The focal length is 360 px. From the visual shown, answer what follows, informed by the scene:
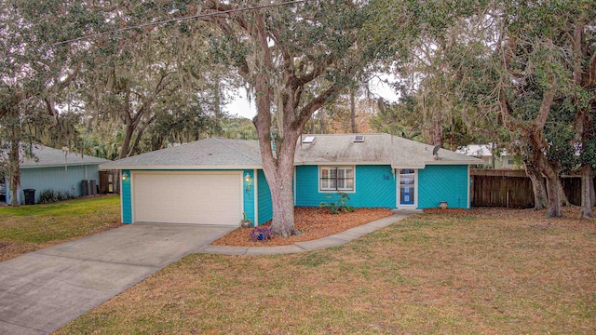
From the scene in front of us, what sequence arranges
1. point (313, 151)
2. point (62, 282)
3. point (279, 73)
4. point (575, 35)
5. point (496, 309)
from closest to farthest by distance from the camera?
point (496, 309) < point (62, 282) < point (279, 73) < point (575, 35) < point (313, 151)

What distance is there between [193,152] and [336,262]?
7.23 m

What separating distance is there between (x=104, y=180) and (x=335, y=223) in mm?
16622

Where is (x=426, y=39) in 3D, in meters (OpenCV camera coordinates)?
(3.01, -3.01, 8.38)

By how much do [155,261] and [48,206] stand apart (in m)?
12.3

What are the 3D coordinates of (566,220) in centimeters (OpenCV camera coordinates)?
(854, 167, 1133)

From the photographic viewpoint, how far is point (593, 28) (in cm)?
980

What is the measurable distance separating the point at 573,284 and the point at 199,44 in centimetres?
928

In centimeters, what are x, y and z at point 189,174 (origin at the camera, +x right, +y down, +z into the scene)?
(-359, 23, 1180)

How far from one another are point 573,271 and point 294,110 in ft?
23.1

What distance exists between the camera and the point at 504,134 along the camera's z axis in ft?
29.2

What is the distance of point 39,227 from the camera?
457 inches

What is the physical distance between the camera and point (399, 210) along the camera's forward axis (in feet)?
46.0

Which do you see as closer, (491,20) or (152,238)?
(491,20)

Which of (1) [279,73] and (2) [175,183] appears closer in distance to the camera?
(1) [279,73]

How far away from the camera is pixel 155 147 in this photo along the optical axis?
2056 cm

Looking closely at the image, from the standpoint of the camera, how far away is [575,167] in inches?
491

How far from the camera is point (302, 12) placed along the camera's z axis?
8.62 metres

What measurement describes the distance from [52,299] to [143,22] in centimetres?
561

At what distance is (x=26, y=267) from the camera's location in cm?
736

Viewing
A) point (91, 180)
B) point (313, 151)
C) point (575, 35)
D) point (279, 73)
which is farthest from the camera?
point (91, 180)

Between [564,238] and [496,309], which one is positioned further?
[564,238]

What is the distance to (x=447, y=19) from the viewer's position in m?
6.55
